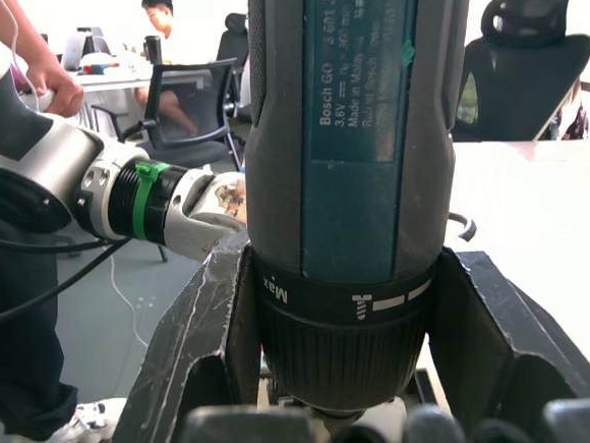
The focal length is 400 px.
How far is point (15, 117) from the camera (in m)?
0.23
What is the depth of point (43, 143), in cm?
25.0
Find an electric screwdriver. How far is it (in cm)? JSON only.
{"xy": [357, 40], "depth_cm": 5.8}
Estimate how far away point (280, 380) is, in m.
0.09
